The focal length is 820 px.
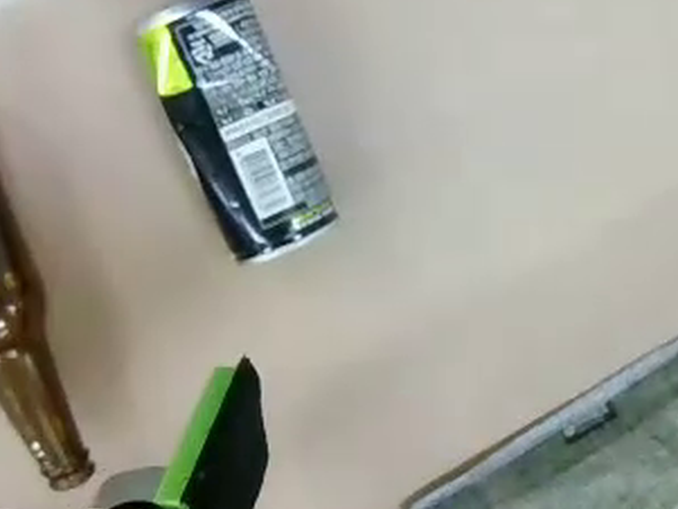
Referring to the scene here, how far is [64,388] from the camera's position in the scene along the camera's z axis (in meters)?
0.38

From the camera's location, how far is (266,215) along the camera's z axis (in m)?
0.34

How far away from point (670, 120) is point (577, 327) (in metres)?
0.12

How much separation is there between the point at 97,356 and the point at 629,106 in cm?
30.4

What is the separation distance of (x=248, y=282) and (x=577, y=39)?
209mm

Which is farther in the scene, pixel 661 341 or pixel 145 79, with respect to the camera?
pixel 661 341

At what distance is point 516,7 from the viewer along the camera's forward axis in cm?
39.2

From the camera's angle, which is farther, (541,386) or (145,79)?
(541,386)

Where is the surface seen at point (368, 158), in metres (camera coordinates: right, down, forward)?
(0.014, -0.047, 0.396)

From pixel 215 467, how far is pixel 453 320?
0.30 meters

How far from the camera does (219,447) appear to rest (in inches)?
5.01

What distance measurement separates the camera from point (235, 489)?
0.13 m

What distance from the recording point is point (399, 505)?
1.426ft

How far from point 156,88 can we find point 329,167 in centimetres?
9.7

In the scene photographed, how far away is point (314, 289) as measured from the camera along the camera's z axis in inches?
15.92

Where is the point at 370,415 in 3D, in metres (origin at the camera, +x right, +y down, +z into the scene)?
(0.016, 0.084, 0.422)

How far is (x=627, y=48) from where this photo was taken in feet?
1.33

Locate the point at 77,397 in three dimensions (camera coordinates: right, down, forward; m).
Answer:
(-0.133, 0.073, 0.397)

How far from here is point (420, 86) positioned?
0.39 metres

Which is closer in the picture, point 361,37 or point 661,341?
point 361,37

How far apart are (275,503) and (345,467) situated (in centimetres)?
4.2
